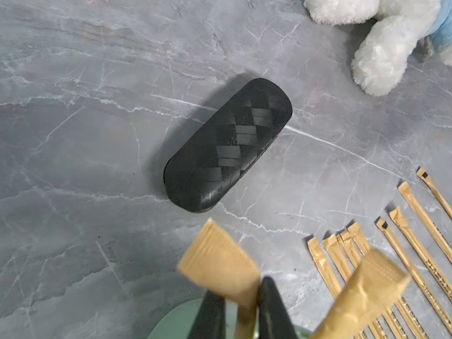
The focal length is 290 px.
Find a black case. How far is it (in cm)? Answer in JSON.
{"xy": [207, 166], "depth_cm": 25.6}
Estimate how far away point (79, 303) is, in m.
0.217
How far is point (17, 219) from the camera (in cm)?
22.5
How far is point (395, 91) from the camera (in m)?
0.441
